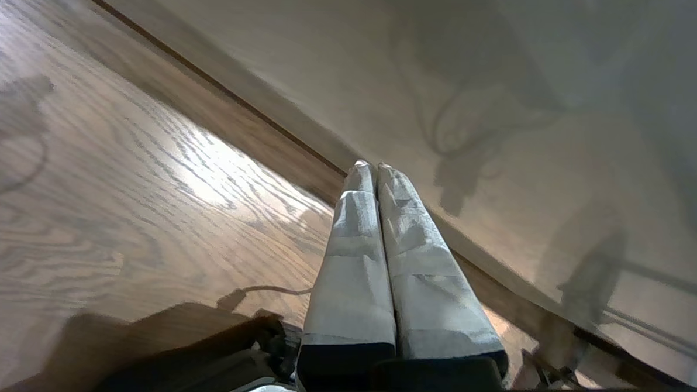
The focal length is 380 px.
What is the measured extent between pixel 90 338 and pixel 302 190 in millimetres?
410

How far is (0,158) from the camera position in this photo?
0.477 metres

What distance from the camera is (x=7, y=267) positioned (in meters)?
0.502

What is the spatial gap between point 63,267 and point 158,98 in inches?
11.12

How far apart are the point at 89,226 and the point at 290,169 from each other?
0.321 m

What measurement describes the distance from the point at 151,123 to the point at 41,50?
15.3cm

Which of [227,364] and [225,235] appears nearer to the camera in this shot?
[227,364]

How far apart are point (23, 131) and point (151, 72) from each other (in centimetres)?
18.0

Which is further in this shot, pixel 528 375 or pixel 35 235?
pixel 528 375

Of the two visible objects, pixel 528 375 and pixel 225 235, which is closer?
pixel 225 235

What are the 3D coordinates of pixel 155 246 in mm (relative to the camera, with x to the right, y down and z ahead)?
(-307, 79, 590)

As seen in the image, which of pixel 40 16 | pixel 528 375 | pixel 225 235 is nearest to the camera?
pixel 40 16

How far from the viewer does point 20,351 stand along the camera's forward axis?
0.529 metres

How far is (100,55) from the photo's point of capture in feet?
1.663

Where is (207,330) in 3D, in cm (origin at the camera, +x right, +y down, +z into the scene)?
(-25.0, 23.7, 66.1)

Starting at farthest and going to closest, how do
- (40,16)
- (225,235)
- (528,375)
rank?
(528,375) → (225,235) → (40,16)

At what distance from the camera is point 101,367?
0.588 meters

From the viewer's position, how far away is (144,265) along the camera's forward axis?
58.8 cm

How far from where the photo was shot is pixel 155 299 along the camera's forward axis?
1.990ft

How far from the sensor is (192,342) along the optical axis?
25.68 inches

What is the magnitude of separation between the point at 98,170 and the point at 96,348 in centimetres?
28.3

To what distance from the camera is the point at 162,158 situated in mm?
572

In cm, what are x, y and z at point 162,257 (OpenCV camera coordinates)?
(-30.0, 9.9, 59.9)
